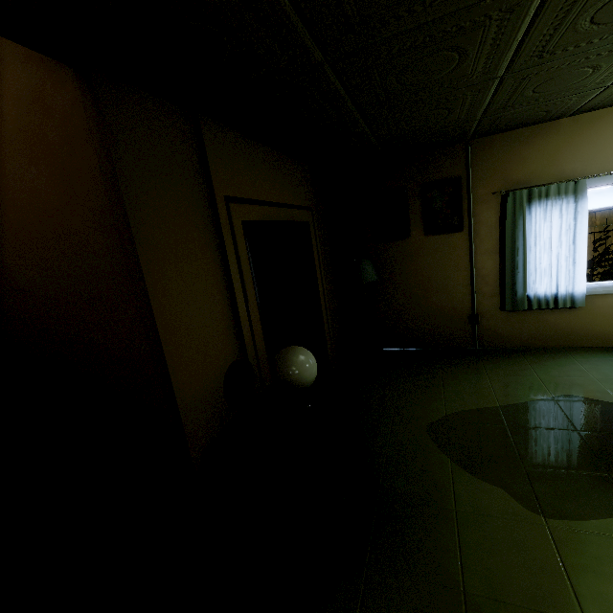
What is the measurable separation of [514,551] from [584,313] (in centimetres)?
347

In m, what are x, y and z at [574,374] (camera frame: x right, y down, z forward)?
(2.99, 0.75, 3.42)

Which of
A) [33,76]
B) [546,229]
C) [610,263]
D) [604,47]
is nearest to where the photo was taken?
[33,76]

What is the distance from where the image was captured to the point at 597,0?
1493 millimetres

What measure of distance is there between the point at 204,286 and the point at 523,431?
2.90m

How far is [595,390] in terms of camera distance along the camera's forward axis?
3.07 m

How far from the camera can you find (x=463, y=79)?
2.13m

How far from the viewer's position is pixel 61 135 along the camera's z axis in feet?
4.98

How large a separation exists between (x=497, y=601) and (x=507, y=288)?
3542mm

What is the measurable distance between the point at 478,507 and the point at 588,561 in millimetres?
542

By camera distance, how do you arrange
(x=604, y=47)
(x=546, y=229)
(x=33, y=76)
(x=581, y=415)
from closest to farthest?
1. (x=33, y=76)
2. (x=604, y=47)
3. (x=581, y=415)
4. (x=546, y=229)

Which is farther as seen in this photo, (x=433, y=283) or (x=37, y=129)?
(x=433, y=283)

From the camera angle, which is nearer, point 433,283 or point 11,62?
point 11,62

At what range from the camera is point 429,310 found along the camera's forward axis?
4574 mm

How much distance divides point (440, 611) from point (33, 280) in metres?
2.91

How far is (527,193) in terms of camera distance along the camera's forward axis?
12.4 ft

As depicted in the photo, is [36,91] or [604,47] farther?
[604,47]

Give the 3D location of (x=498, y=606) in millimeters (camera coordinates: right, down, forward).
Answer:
(946, 1479, 1510)

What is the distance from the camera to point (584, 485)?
208 centimetres

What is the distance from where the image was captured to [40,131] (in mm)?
1560

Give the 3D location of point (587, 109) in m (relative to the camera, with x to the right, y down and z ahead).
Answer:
(3.06, -2.14, 3.33)

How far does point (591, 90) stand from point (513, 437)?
3.16 meters

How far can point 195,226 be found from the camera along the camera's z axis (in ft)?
6.32
